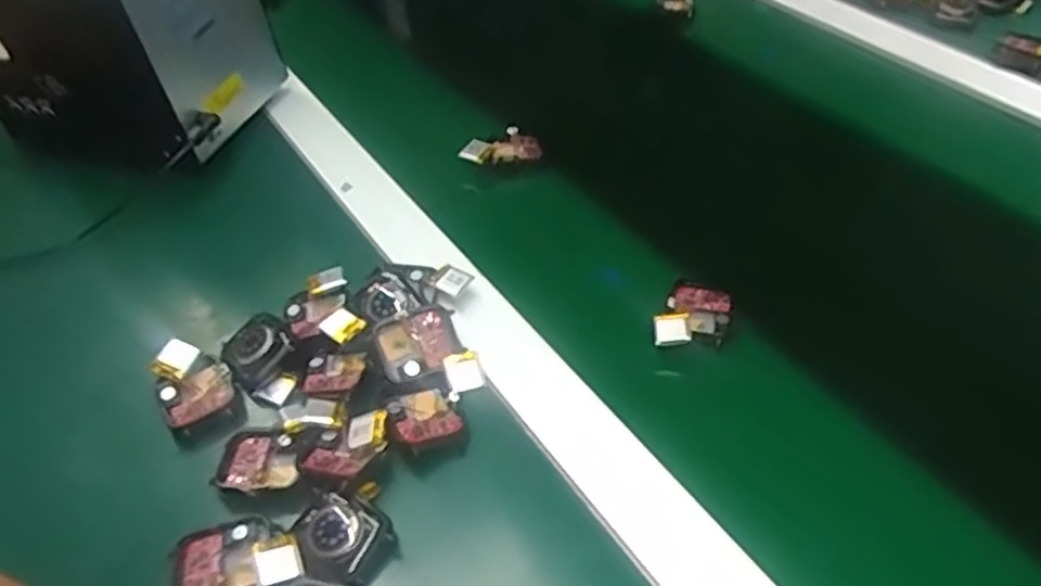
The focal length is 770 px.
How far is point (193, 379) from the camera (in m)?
0.40
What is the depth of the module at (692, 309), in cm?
42.4
